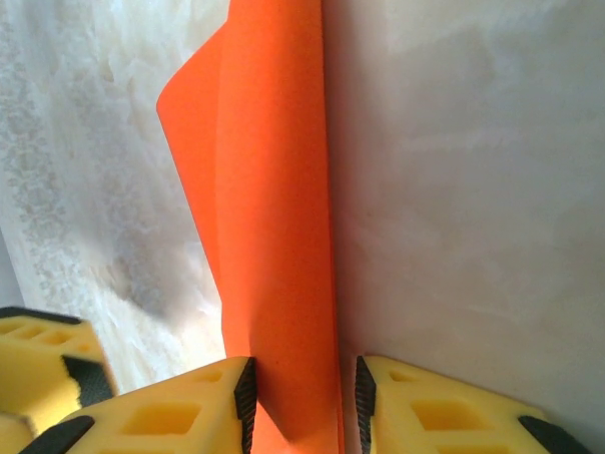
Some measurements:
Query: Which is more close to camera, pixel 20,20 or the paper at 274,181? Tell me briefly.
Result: Of pixel 20,20 and the paper at 274,181, the camera is closer to the paper at 274,181.
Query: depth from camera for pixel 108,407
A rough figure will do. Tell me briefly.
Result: The estimated depth of pixel 108,407 from the camera is 7 cm.
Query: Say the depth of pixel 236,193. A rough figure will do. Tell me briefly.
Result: Pixel 236,193 is at a depth of 8 cm.
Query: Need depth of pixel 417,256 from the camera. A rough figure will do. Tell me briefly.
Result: Relative to the camera, pixel 417,256 sits at a depth of 8 cm.
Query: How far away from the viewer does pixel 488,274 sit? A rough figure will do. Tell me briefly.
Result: The depth of pixel 488,274 is 7 cm.
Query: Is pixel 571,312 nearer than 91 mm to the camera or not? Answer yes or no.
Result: yes
